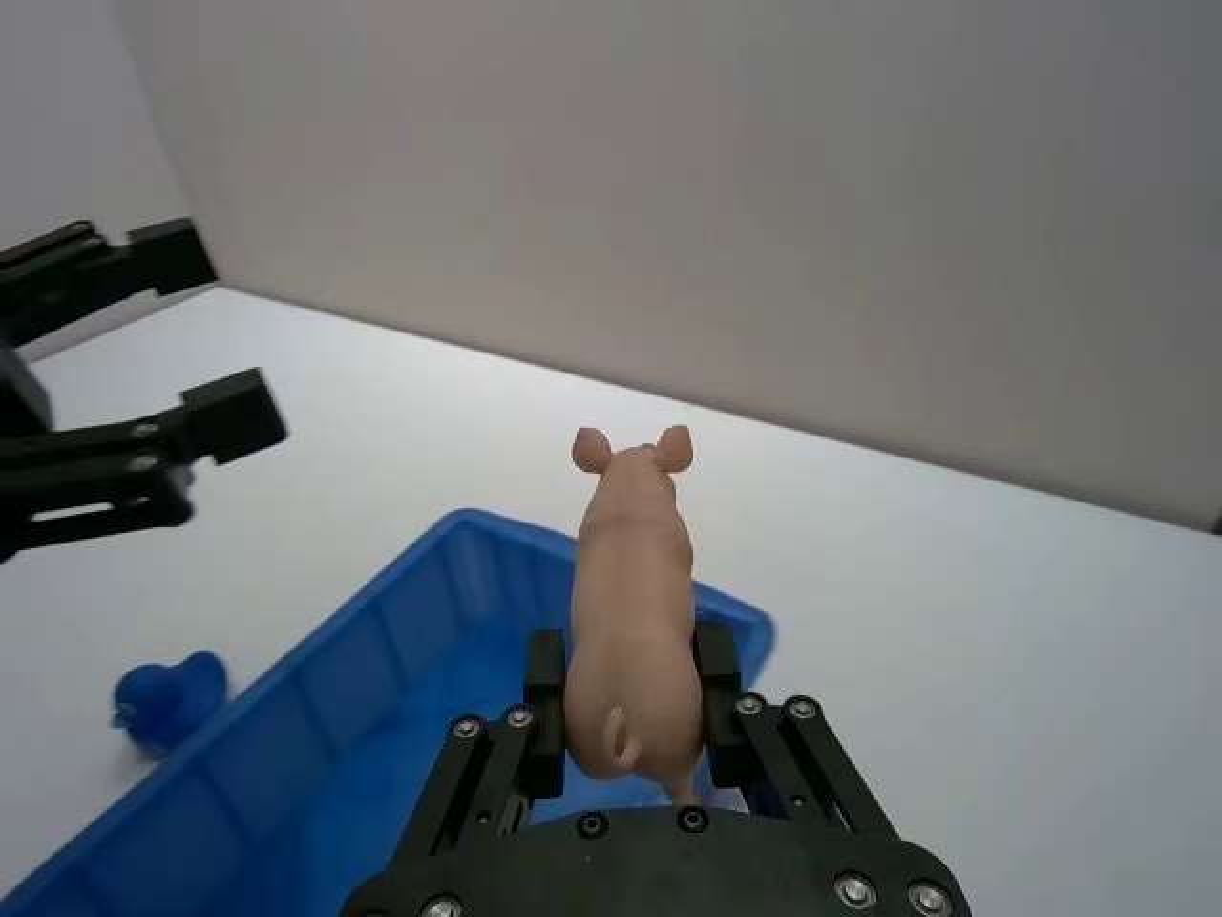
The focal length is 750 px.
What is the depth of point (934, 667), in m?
0.374
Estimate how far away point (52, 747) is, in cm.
37.7
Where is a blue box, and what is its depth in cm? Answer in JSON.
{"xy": [281, 803], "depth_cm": 32.2}
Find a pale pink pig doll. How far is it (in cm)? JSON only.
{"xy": [634, 717], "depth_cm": 15.0}
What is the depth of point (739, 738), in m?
0.144
